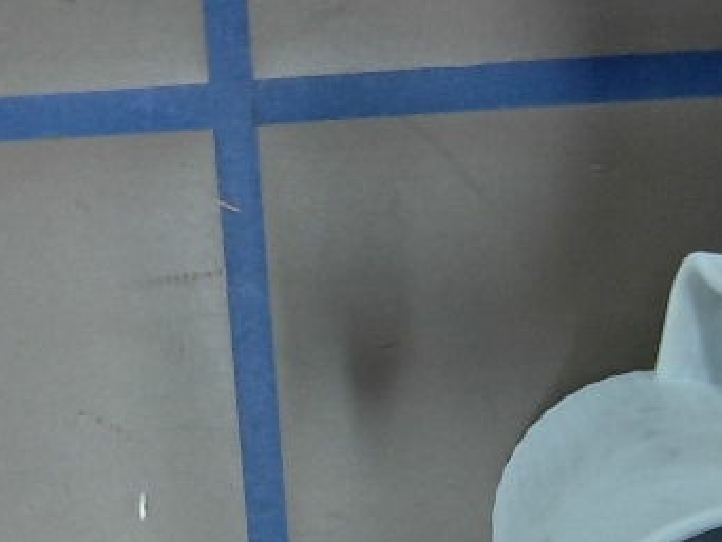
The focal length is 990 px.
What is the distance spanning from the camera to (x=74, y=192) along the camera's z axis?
0.229m

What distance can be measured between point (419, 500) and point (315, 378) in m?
0.039

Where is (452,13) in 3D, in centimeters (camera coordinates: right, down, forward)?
(2.0, -5.5, 21.5)

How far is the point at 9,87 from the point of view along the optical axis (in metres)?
0.227

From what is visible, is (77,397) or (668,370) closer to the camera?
(668,370)

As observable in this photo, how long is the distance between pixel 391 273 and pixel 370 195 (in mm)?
18

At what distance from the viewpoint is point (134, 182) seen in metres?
0.228

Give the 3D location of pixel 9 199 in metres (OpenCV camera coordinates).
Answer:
(-0.080, -0.016, 0.231)

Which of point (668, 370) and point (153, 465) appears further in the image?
point (153, 465)

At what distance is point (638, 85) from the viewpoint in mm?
214

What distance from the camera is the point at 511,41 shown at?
8.46 inches

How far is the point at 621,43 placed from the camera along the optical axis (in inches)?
8.38

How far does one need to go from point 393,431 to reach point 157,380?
0.057 metres

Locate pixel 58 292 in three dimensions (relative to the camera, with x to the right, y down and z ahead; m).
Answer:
(-0.070, 0.005, 0.233)

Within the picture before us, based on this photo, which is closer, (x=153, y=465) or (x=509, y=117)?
(x=509, y=117)

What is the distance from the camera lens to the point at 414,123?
22.0cm

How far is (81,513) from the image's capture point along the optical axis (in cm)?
24.2

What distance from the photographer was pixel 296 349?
230mm

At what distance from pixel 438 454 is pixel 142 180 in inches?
3.65

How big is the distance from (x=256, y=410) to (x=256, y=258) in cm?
3.6

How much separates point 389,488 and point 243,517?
0.036m
